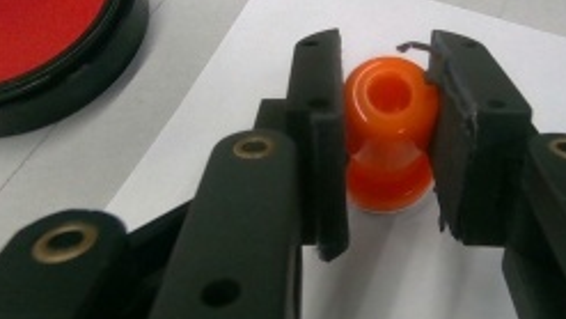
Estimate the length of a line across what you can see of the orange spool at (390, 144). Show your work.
Real span ≈ 3.2 cm
Edge pixels: (390, 58), (390, 212)
Span in pixels = 212 - 58 = 154 px
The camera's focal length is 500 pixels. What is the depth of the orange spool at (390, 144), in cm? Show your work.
Distance from the camera = focal length × real span / span in pixels = 500 × 3.2 / 154 = 10.4 cm
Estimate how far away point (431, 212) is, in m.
0.11
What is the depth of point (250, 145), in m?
0.07
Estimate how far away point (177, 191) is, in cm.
11.5
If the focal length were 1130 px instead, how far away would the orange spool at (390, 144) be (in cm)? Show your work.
Distance from the camera = focal length × real span / span in pixels = 1130 × 3.2 / 154 = 23.5 cm
